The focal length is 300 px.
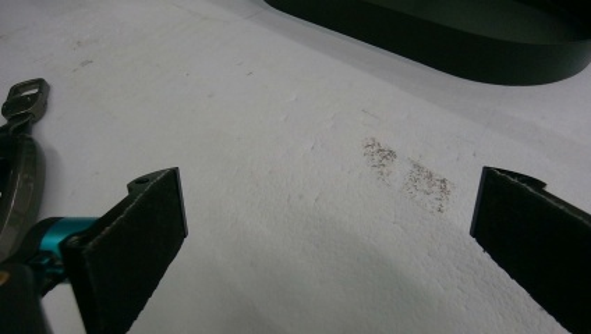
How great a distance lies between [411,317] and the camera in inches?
4.51

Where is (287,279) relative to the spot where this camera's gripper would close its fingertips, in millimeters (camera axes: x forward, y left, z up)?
(13, 12, -40)

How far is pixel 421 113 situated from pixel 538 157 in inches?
2.54

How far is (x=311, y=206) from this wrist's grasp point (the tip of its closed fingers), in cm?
3.6

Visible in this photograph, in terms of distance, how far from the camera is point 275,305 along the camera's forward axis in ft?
0.391

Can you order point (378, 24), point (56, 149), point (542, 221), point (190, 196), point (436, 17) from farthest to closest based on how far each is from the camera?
point (436, 17), point (378, 24), point (56, 149), point (190, 196), point (542, 221)

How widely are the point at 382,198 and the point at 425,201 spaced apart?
2.1cm

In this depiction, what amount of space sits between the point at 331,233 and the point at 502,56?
15.5cm

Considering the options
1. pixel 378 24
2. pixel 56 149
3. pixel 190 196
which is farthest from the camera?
pixel 378 24

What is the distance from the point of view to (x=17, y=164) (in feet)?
0.472

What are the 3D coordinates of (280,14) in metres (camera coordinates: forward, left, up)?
(0.264, 0.012, 0.133)

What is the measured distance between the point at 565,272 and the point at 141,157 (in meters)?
0.178

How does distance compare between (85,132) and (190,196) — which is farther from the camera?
(85,132)

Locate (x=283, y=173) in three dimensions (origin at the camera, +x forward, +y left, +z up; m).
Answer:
(0.159, 0.006, -0.004)

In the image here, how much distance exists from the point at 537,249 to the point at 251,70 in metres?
0.190

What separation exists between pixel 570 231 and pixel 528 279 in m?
0.018

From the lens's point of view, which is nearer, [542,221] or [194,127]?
[542,221]

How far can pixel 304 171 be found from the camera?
0.521ft

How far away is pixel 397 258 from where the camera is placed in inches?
5.10

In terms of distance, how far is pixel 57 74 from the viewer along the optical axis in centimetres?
21.8

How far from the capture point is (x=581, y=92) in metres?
0.192

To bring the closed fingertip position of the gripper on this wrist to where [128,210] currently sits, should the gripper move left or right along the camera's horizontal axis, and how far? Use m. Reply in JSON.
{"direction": "left", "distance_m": 0.045}

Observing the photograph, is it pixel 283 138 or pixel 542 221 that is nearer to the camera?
pixel 542 221

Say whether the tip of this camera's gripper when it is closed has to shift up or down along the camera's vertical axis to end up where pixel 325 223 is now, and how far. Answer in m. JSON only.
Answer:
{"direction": "down", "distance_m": 0.020}

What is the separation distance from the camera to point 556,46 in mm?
176

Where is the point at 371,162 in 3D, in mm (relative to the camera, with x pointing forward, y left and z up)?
(162, -41, 2)

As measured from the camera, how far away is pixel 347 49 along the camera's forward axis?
22.8 cm
